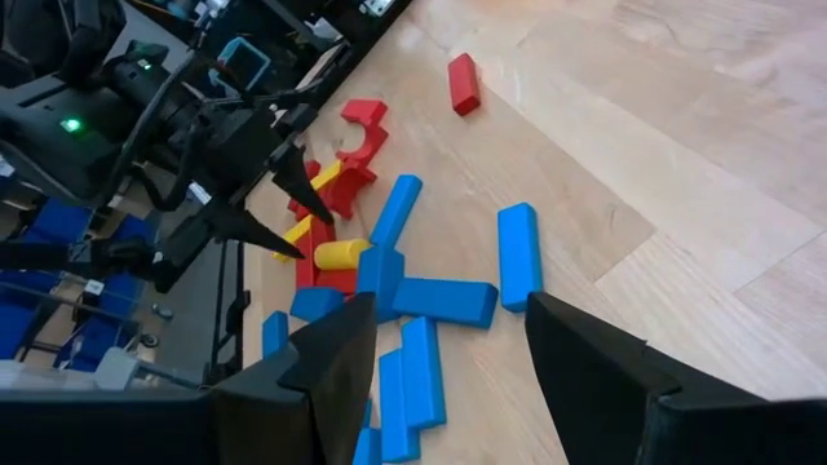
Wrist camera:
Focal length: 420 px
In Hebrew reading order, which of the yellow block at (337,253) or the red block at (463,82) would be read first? the red block
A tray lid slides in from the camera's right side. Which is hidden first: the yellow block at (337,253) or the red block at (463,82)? the red block
